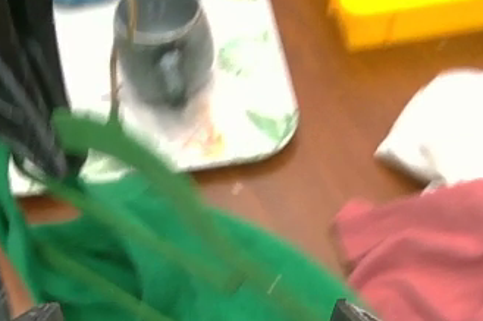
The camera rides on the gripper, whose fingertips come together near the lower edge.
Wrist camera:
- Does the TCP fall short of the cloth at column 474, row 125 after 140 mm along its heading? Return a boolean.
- True
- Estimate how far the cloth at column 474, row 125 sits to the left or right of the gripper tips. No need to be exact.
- My estimate is 23 cm to the right.
